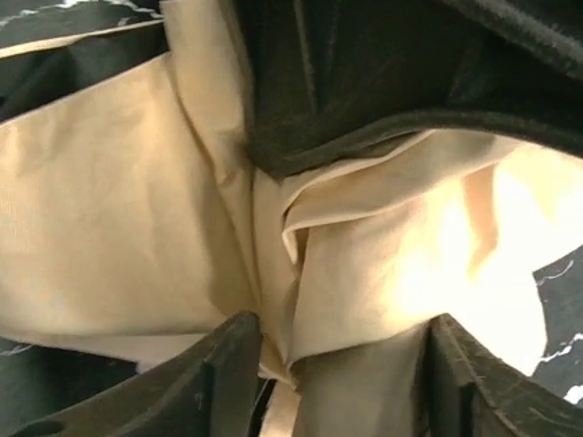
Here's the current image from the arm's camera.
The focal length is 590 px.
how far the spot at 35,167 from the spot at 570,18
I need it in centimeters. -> 12.4cm
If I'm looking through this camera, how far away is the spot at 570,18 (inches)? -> 2.7in
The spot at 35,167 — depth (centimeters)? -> 14.9cm
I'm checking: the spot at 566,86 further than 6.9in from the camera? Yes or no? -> no
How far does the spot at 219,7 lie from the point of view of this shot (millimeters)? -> 157mm
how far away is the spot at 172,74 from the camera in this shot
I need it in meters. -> 0.162m
